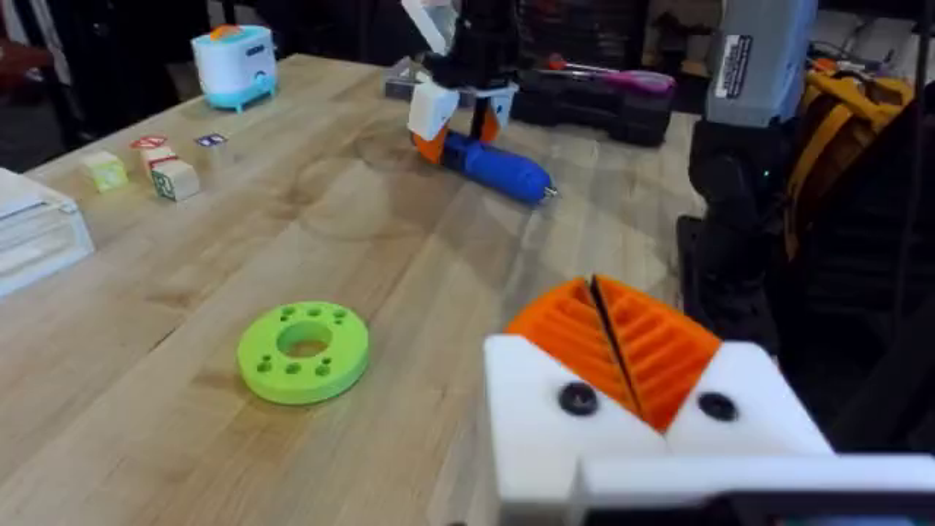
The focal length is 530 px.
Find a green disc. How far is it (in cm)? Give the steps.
Location: (289, 379)
Edges: (238, 353), (367, 353)
Size in pixels = 367 - 238 = 129 px
True size ≈ 8.6 cm
Depth = focal length * true size / size in pixels = 530 * 8.6 / 129 = 35.3 cm
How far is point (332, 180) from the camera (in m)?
0.615
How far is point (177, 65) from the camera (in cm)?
224.5
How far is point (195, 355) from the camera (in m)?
0.382
